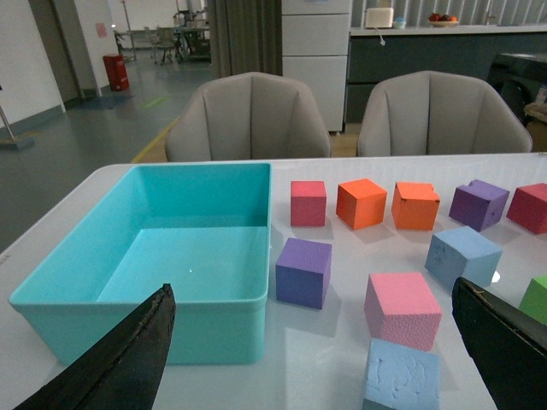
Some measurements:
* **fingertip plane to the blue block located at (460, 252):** 25.5 cm
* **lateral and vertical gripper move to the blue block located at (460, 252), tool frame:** 22.0 cm to the right, then 18.3 cm down
